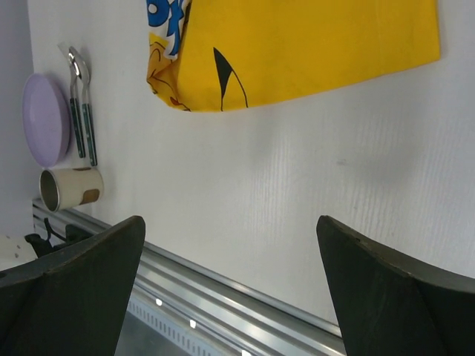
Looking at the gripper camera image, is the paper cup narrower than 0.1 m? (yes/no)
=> Yes
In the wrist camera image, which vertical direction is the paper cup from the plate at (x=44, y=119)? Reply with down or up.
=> Down
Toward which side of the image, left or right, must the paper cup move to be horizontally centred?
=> Right
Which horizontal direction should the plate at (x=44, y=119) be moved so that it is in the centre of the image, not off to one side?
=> Right
